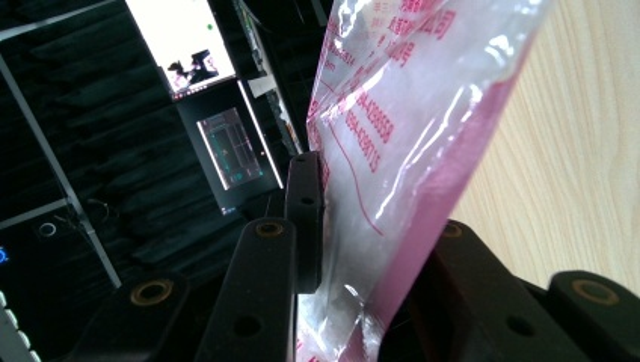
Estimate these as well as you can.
3D dist pixel (65, 297) to pixel (165, 104) (meters) = 1.73
depth diff pixel (33, 296) - pixel (314, 41) (meters) = 0.46
pixel (557, 109) z distance from camera (meters) = 0.24
depth at pixel (165, 104) (meters) = 2.40
